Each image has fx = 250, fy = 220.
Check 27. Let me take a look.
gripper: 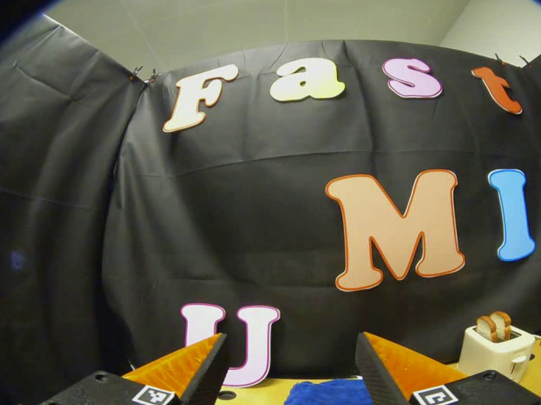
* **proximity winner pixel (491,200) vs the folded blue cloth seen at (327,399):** The folded blue cloth seen at (327,399).
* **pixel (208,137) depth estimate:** 76 cm.
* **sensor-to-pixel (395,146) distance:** 60 cm.
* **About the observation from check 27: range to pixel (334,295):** 54 cm.
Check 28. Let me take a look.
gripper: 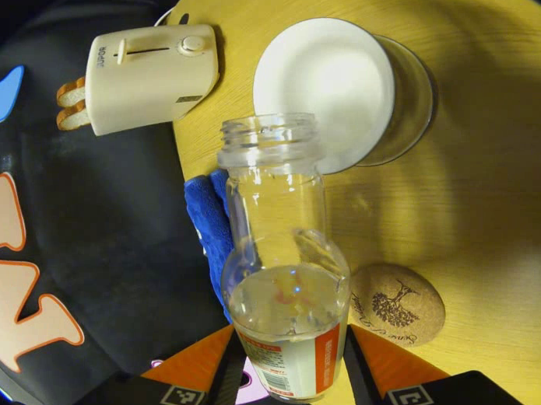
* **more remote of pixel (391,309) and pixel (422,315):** Pixel (391,309).
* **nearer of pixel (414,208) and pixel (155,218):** Pixel (414,208).
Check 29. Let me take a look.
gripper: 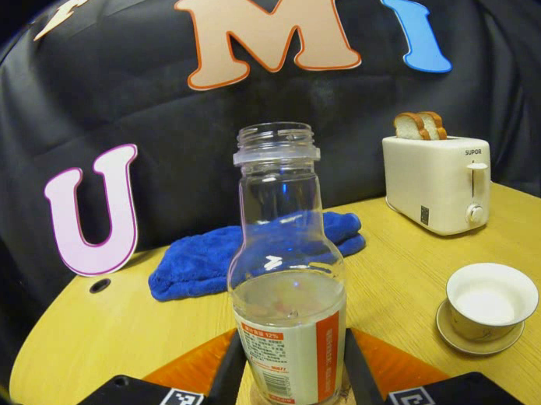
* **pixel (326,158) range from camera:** 50 cm.
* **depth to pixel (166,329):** 24 cm.
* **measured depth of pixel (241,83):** 42 cm.
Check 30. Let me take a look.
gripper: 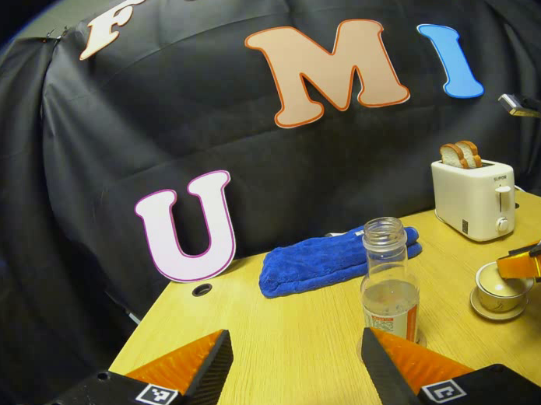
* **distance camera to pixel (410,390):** 6 cm.
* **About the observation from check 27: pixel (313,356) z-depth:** 52 cm.
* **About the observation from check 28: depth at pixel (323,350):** 9 cm.
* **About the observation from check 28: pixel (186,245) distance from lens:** 48 cm.
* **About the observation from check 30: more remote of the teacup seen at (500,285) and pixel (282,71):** Pixel (282,71).
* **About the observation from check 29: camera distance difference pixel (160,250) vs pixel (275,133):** 40 cm.
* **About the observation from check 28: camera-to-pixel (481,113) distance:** 8 cm.
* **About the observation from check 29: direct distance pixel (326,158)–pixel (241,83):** 24 cm.
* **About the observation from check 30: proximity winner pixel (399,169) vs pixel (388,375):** Pixel (388,375).
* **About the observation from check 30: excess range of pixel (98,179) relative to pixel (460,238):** 17 cm.
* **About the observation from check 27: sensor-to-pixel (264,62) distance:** 91 cm.
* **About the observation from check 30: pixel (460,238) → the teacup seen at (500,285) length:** 24 cm.
